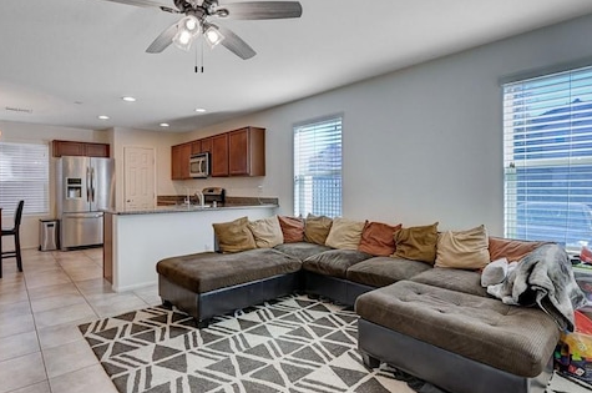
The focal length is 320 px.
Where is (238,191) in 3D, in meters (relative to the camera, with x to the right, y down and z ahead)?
(-1.13, -0.10, 6.11)

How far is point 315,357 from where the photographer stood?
2.41 m

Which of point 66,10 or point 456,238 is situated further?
point 456,238

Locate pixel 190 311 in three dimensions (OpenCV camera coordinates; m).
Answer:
(-0.97, 1.03, 2.88)

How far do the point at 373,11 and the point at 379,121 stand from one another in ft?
5.53

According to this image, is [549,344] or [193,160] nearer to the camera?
[549,344]

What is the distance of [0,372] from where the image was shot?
2.06 metres

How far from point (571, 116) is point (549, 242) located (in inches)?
41.0

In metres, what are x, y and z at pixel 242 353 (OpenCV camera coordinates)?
(-0.41, 1.17, 2.43)

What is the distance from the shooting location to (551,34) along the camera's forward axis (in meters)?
2.87

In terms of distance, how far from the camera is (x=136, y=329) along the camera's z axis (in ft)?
9.02

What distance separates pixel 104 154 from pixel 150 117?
1.95 metres

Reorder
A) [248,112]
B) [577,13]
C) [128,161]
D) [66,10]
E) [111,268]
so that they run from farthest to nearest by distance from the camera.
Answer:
1. [128,161]
2. [248,112]
3. [111,268]
4. [577,13]
5. [66,10]

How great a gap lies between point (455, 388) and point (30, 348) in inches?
117

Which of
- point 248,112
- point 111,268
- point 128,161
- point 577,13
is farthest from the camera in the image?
point 128,161

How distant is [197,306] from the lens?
2775 millimetres

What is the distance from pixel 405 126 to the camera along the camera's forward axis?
3793mm

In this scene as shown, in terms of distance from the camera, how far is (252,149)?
17.7ft

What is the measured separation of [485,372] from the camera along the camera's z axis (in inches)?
69.9

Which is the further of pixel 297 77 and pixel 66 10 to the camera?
pixel 297 77

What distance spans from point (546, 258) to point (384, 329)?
1111mm

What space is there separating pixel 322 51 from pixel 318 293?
250 centimetres

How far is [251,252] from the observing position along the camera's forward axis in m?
3.61
